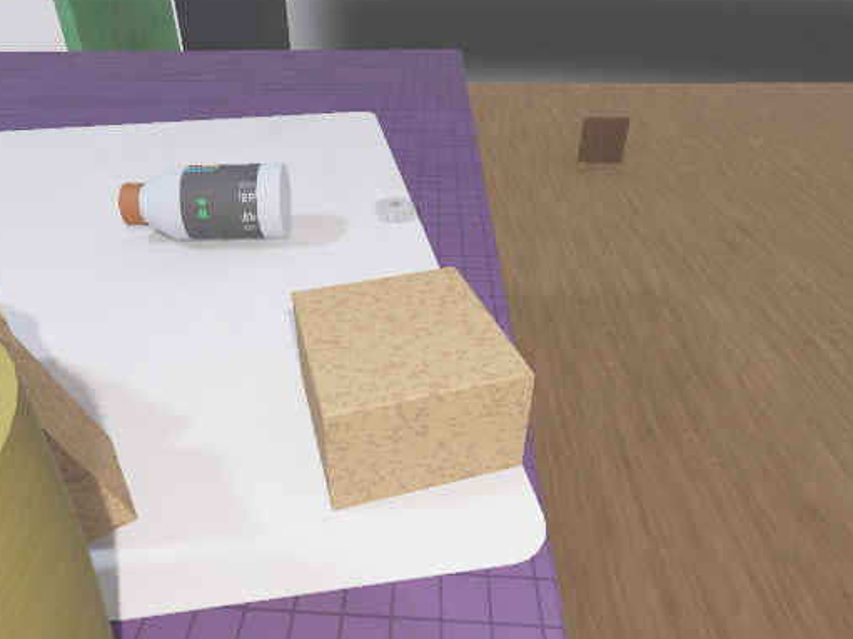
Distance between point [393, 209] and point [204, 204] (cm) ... 13.5
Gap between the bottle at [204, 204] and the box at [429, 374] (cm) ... 13.5
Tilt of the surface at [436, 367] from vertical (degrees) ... 90
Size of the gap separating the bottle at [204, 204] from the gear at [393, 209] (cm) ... 6.3
